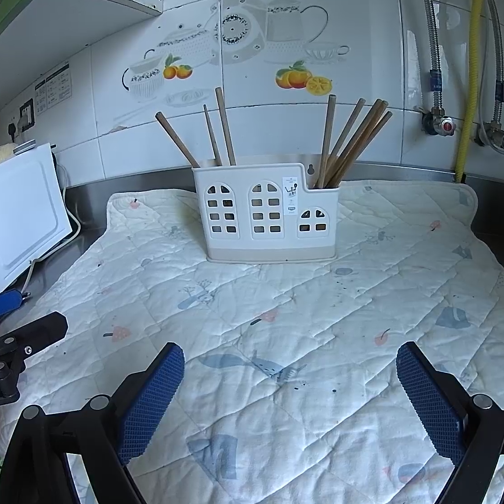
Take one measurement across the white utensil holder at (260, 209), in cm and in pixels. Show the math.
Real size ≈ 18.6 cm
Edges: (200, 211), (337, 206)
Size in the image = √((337 - 200)² + (211 - 206)²) = 137 px
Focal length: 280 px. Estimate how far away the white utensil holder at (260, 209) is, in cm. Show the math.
Distance from the camera = focal length × real size / size in the image = 280 × 18.6 / 137 = 38.0 cm
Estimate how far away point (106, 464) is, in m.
0.042
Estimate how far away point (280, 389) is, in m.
0.222
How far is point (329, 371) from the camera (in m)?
0.236
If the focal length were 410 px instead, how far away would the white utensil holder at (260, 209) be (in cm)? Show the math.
Distance from the camera = focal length × real size / size in the image = 410 × 18.6 / 137 = 55.7 cm
